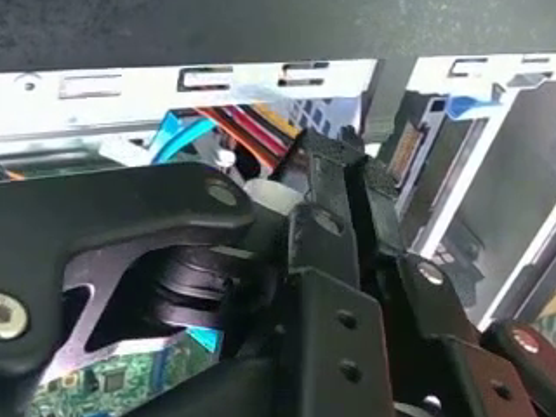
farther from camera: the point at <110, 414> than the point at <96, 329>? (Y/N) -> Y
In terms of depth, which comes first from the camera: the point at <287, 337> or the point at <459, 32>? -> The point at <287, 337> is closer to the camera.
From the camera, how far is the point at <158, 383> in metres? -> About 0.469m from the camera.
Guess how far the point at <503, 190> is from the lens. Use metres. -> Looks like 0.295m.
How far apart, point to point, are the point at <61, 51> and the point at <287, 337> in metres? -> Looks like 0.059m.
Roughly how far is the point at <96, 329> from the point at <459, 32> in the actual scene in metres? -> Roughly 0.099m in a straight line.
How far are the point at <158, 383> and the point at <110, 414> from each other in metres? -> roughly 0.051m
